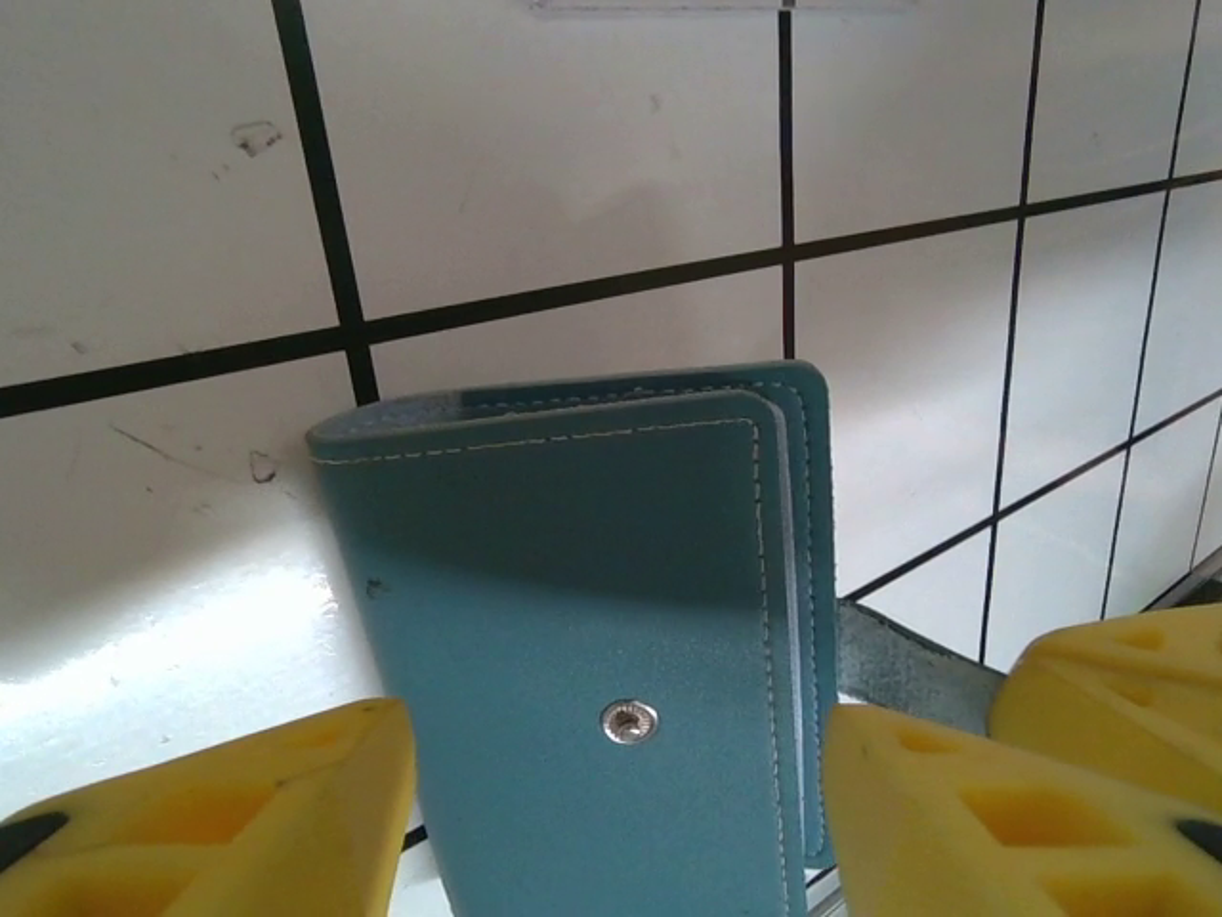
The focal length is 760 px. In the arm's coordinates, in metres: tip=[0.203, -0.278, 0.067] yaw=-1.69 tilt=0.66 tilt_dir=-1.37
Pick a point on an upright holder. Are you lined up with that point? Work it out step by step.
Upright holder: pixel (592, 614)
Where the gripper would land if lowered straight down: (519, 656)
Gap right in the picture ≈ 0.009 m
Gap up in the picture ≈ 0.007 m
Picture right, in the arm's axes = (cos(yaw), sin(yaw)) = (cos(-1.69), sin(-1.69)) = (-0.119, -0.993)
Picture up, in the arm's axes = (-sin(yaw), cos(yaw)) = (0.993, -0.119)
Move = gap right × picture right + gap up × picture up = 0.009 × (-0.119, -0.993) + 0.007 × (0.993, -0.119) = (0.006, -0.010) m
Target = tip + move = (0.203, -0.278) + (0.006, -0.010) = (0.209, -0.288) m
Distance to move = √(0.006² + (-0.010)²) = 0.012 m
Lined up (within 0.02 m)? 0.012 < 0.02, so yes
